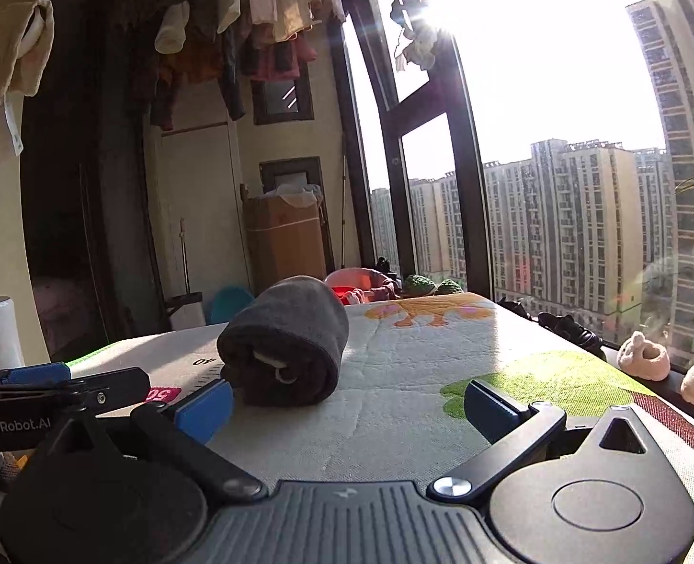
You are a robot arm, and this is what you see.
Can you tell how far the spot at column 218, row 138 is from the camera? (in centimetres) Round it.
~225 centimetres.
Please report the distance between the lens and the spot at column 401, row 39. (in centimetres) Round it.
~129 centimetres.
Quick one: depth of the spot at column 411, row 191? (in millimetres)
~1906 millimetres.
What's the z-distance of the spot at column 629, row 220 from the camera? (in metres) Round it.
~0.78 metres.
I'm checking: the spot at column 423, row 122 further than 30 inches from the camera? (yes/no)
Yes.
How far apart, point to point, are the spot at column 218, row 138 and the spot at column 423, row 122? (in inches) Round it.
~56 inches.
